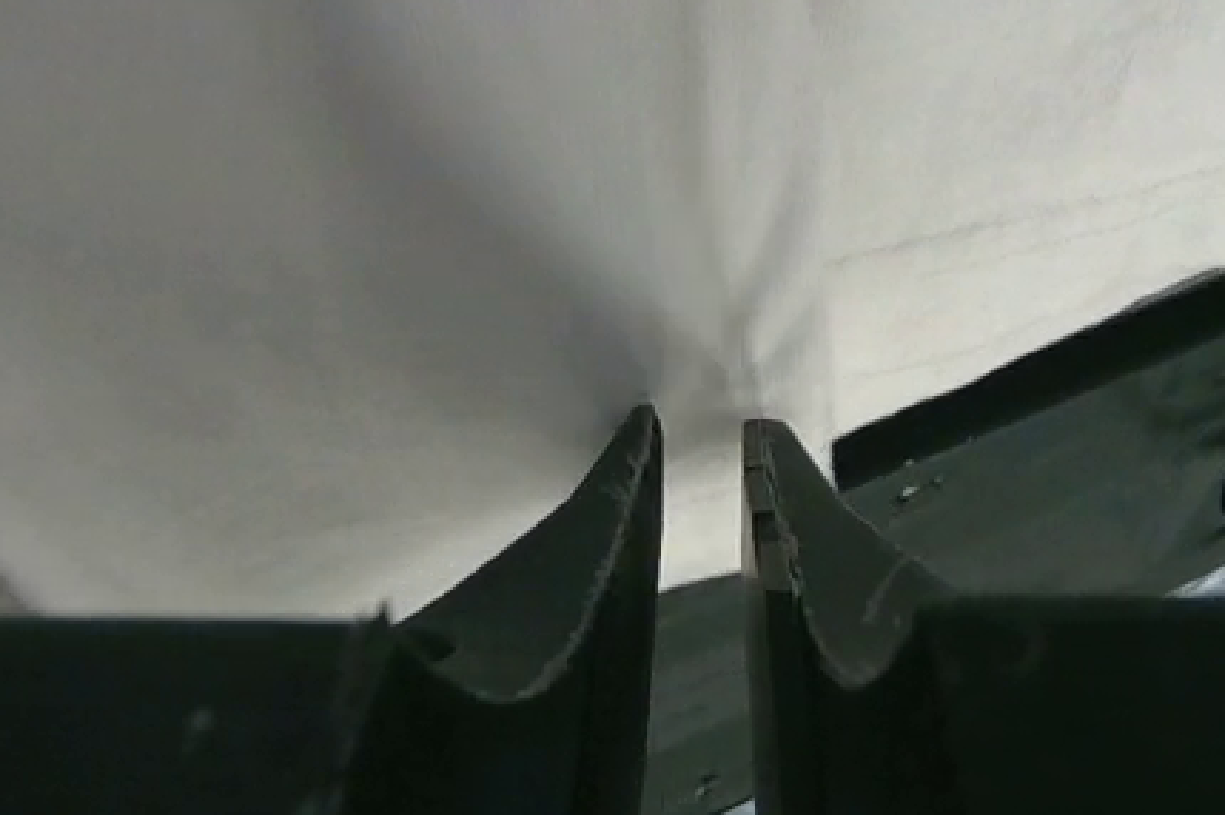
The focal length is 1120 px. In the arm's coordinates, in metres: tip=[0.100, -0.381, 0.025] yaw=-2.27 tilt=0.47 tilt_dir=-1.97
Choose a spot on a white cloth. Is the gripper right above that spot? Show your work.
White cloth: at (397, 44)
Going straight down, the gripper lands at: (694, 417)
Offset right in the picture ~ -0.027 m
Offset up in the picture ~ 0.060 m
Picture right, in the arm's axes = (cos(yaw), sin(yaw)) = (cos(-2.27), sin(-2.27)) = (-0.644, -0.765)
Picture up, in the arm's axes = (-sin(yaw), cos(yaw)) = (0.765, -0.644)
Move = offset right * picture right + offset up * picture up = -0.027 * (-0.644, -0.765) + 0.060 * (0.765, -0.644) = (0.063, -0.018) m
Goal = tip + move = (0.100, -0.381) + (0.063, -0.018) = (0.163, -0.399) m
Length of the move = sqrt(0.063**2 + (-0.018)**2) = 0.066 m
Lined up (within 0.02 m)? 0.066 >= 0.02, so no
